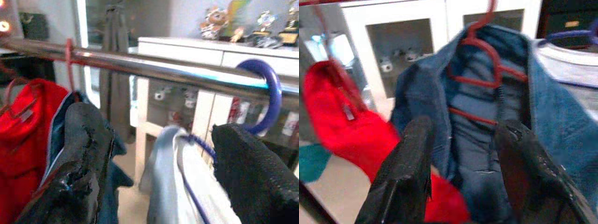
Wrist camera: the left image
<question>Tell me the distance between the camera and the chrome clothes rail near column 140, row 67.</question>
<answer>16.2cm</answer>
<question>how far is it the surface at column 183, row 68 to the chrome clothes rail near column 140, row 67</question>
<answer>3.8cm</answer>
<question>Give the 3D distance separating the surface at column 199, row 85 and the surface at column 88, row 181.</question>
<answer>10.5cm</answer>
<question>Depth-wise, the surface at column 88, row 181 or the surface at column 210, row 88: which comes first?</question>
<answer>The surface at column 88, row 181</answer>
